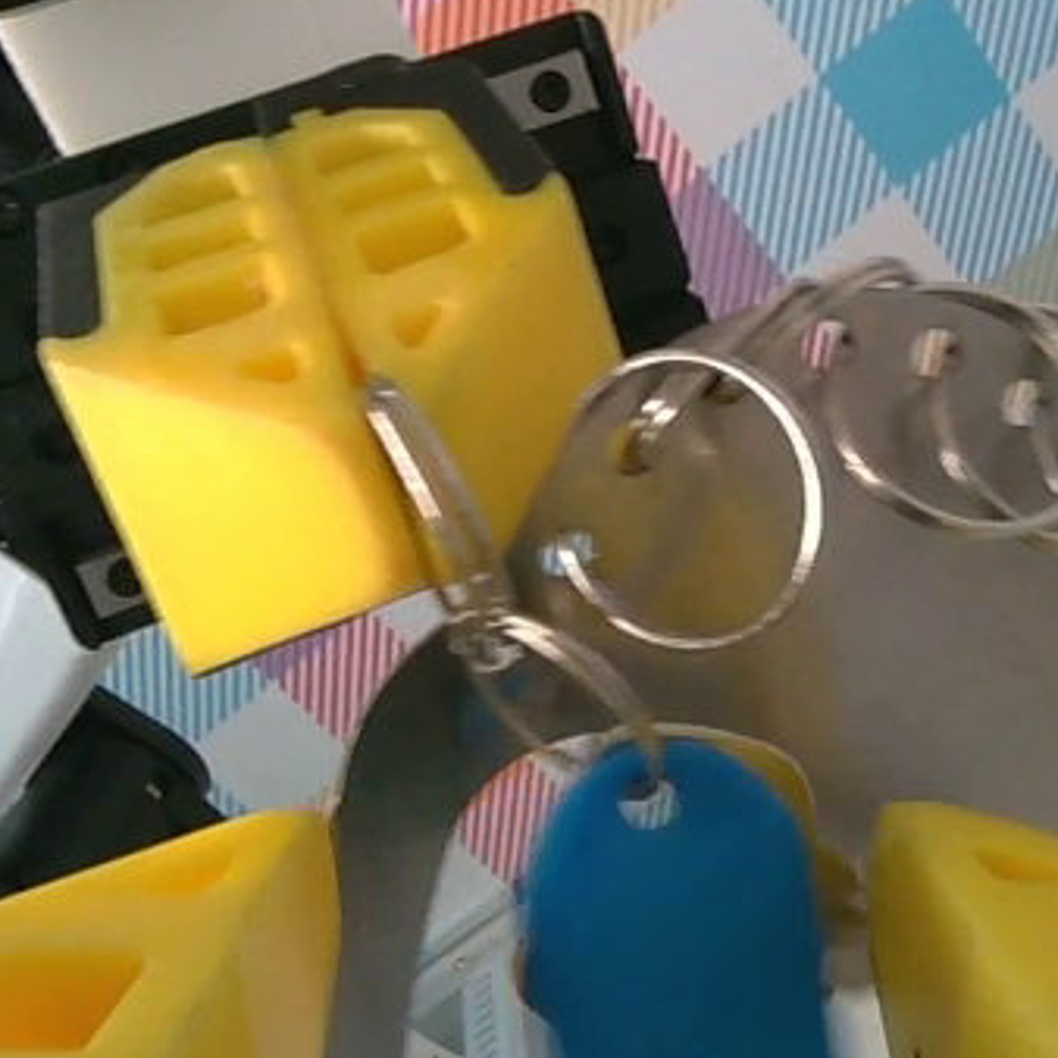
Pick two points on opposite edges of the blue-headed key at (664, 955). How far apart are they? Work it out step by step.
Physical size: about 2.2 cm
Endpoints: (527, 970), (820, 940)
Apparent size = sqrt((820 - 527)^2 + (970 - 940)^2) = 295 px
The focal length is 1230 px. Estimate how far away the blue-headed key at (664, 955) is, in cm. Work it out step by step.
Depth = focal length * physical size / apparent size = 1230 * 2.2 / 295 = 9.2 cm
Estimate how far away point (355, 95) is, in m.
0.149
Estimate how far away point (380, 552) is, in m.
0.095
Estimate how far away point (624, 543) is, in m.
0.107
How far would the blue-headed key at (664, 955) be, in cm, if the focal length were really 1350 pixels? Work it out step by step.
Depth = focal length * physical size / apparent size = 1350 * 2.2 / 295 = 10.1 cm
